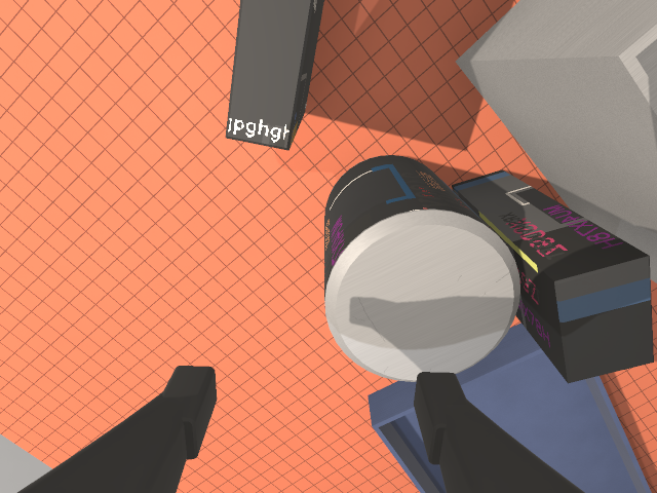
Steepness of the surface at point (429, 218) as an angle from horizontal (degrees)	45
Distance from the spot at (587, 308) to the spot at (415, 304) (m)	0.056
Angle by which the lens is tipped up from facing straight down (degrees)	22
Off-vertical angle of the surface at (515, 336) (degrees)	0
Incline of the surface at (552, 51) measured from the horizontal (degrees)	90
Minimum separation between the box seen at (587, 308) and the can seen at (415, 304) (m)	0.004
